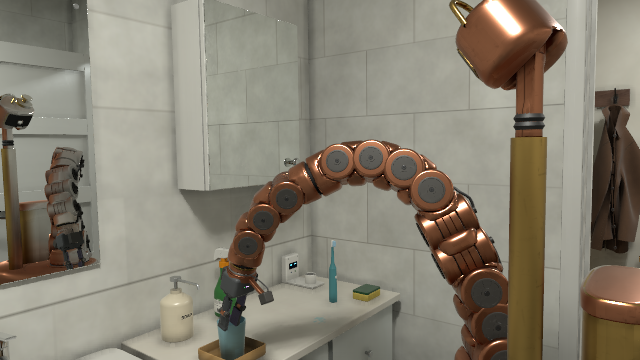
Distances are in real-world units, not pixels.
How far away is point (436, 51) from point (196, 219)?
0.997 m

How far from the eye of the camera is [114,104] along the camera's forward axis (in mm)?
1261

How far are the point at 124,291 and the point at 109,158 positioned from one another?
38.1 centimetres

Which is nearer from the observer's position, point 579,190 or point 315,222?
point 579,190

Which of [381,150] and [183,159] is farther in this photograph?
[183,159]

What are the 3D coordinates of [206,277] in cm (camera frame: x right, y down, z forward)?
(-38.2, 32.8, 153.5)

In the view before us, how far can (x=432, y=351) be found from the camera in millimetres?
1675

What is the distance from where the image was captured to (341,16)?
181.3 cm

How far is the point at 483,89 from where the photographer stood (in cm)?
150.0

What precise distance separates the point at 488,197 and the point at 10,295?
137.7 cm

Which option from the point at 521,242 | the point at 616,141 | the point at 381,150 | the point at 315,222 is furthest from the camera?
the point at 616,141

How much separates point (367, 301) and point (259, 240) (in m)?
0.739

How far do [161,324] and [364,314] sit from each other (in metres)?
0.627

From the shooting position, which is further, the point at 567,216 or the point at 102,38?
the point at 567,216

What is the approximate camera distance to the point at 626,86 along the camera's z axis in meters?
2.749

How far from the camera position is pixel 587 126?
53.75 inches

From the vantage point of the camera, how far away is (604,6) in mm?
2788

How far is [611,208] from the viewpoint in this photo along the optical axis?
2727mm

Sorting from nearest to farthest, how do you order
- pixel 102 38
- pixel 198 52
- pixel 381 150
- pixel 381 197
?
pixel 381 150 → pixel 102 38 → pixel 198 52 → pixel 381 197

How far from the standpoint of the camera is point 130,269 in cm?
131.5

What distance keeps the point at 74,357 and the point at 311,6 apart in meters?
1.507

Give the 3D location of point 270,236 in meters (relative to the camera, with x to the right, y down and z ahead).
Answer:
(-0.109, 0.124, 1.005)

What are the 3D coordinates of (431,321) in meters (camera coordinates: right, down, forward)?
(0.407, 0.517, 1.669)
